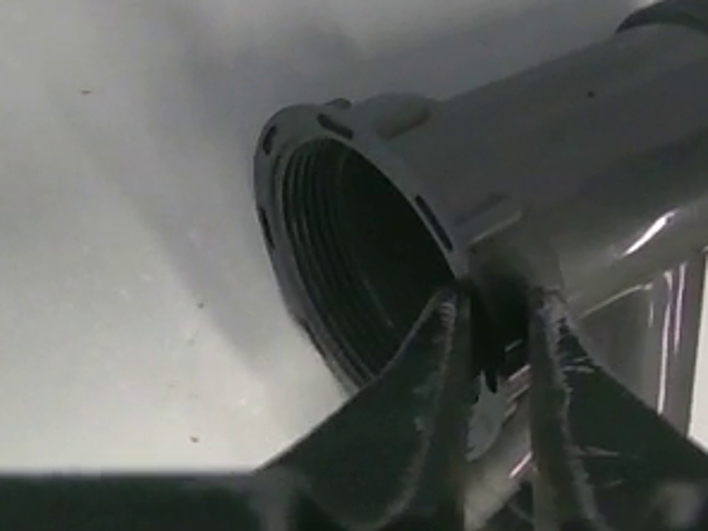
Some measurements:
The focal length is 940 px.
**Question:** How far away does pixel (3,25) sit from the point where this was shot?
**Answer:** Roughly 6.3 in

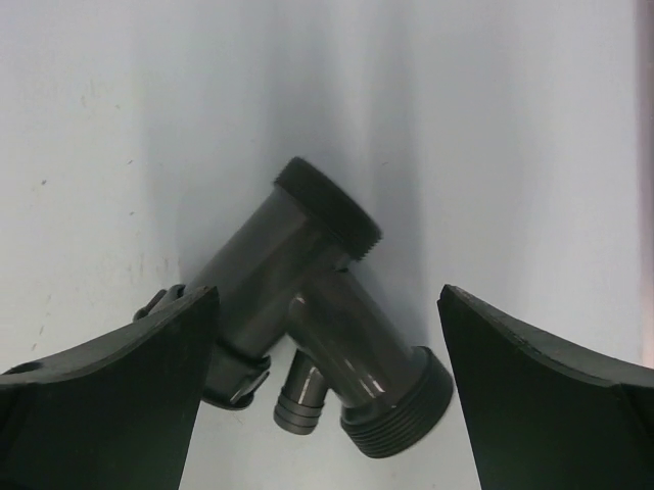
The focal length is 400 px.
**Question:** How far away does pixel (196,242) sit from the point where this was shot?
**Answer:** Roughly 8.7 in

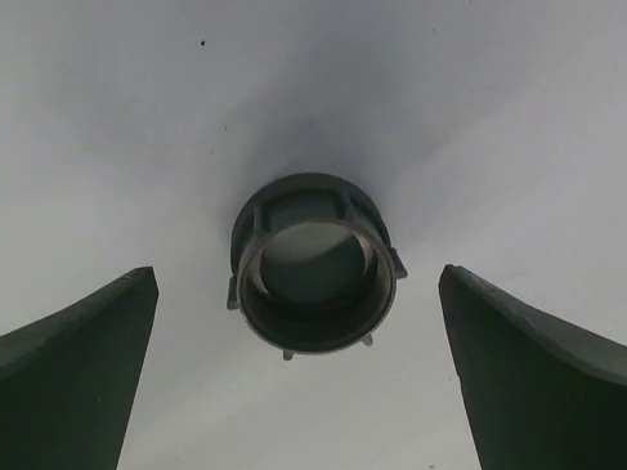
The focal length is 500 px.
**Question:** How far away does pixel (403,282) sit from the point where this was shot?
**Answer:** Roughly 7.7 in

